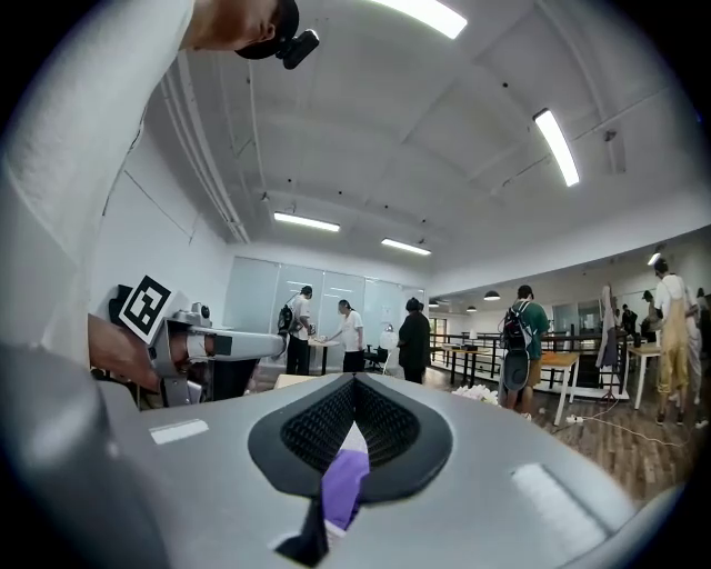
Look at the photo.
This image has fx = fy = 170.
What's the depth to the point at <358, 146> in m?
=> 2.11 meters
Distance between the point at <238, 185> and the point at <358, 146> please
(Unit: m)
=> 2.34 meters
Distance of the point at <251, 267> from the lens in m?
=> 3.31 meters
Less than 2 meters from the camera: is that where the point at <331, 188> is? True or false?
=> false
